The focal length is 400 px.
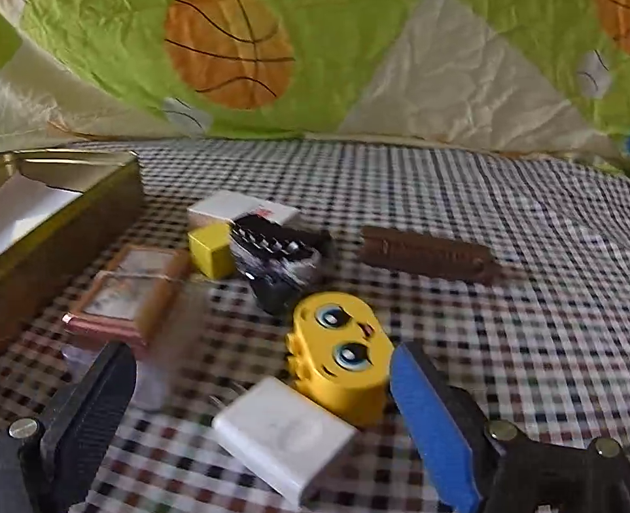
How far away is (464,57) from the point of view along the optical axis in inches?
16.16

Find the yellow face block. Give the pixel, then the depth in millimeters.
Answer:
(342,358), 166 millimeters

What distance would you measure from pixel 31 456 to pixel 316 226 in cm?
27.8

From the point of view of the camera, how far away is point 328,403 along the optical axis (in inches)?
6.27

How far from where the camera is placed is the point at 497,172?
0.43 metres

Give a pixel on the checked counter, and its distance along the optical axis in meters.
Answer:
(519, 286), 0.261 meters

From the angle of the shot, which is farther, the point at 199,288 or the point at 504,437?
the point at 199,288

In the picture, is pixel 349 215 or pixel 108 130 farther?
pixel 108 130

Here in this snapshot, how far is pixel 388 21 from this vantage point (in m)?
0.39

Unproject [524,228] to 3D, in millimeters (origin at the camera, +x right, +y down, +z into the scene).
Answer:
(192, -23, 331)

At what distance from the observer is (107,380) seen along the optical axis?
8.4cm

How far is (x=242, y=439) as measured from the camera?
141 millimetres

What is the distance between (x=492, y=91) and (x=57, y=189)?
0.51 metres

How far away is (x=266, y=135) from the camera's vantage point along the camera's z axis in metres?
0.49

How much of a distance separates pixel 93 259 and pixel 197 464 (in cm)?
18.7

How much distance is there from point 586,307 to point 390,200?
0.20 metres

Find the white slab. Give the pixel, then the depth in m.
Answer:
[286,437], 0.142 m

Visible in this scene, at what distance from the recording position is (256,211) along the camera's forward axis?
0.931ft

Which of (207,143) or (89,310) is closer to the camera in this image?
(89,310)

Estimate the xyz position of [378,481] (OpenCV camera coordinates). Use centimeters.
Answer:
(2.9, 9.2, 14.6)
